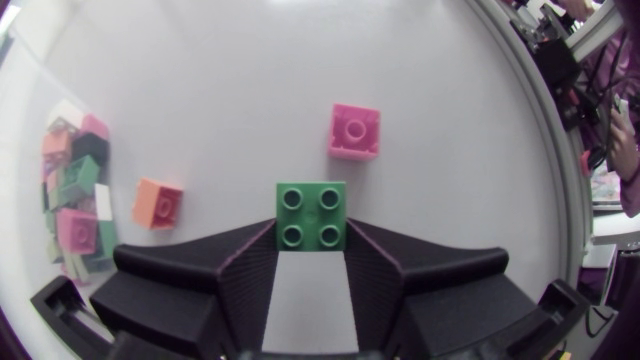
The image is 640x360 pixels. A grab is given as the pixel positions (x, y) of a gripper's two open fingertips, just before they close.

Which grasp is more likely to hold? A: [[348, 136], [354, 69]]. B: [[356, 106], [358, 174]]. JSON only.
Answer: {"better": "B", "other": "finger_hits_object"}

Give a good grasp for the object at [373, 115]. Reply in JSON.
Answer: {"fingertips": [[311, 132], [387, 143]]}

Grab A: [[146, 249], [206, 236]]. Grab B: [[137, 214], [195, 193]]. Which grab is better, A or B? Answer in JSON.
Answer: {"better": "B", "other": "slips"}

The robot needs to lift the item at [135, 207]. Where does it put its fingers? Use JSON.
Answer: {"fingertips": [[150, 235], [166, 168]]}

